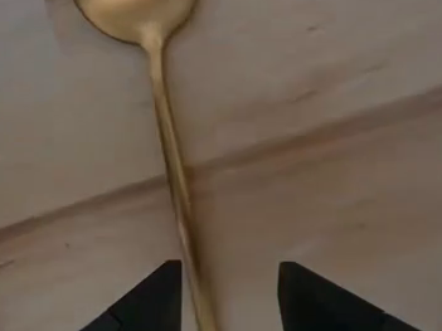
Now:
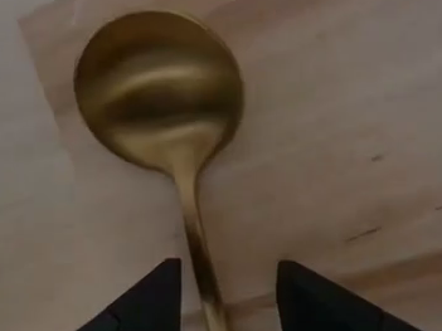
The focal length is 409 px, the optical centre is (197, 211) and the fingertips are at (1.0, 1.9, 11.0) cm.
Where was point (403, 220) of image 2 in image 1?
[334, 84]
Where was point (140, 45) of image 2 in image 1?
out of view
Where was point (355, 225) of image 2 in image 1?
[294, 90]
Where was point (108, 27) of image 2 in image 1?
out of view
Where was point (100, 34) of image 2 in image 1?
out of view
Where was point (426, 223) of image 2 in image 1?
[354, 85]
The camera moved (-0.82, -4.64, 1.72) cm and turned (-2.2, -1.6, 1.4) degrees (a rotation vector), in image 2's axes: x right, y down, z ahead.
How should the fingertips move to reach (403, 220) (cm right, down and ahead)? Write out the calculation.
In image 1: (334, 84)
Lens distortion: small
Corrected for the turn = (334, 84) rotated by (2.2, 1.6, -1.4) degrees = (345, 62)
Disparity in y = 62 - 220 = -158 px
Pixels from centre = 62 - 211 = -149 px
Depth = (focal length · move down - pixels from centre · move ahead) / disparity = (409 · (-4.64) - (-149) · 1.72) / (-158) = (-1897.76 - (-256.28)) / (-158) = -1641.48 / (-158) = 10.4 cm
Right of the camera = (x - centre x) · depth / focal length = (403 - 197) · 10.4 / 409 = 5.2 cm
Down from the camera = (y - centre y) · depth / focal length = (220 - 211) · 10.4 / 409 = 0.2 cm
From the fingertips = (right, down, depth) - fingertips = (5.2, 0.2, 10.4) - (1.0, 1.9, 11.0) = (4.2, -1.7, -0.6) cm
If I closed now, would that point be between the fingertips? maybe
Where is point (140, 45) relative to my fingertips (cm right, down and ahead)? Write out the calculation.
In image 1: out of view, so can't triangulate
Depth ≈ 9.9 cm
Right of the camera = (x - centre x) · depth / focal length = (140 - 197) · 9.9 / 409 = -1.4 cm
Down from the camera = (y - centre y) · depth / focal length = (45 - 211) · 9.9 / 409 = -4.0 cm
From the fingertips = (right, down, depth) - fingertips = (-1.4, -4.0, 9.9) - (1.0, 1.9, 11.0) = (-2.4, -5.9, -1.1) cm
If I closed now, would that point be between the fingertips? no
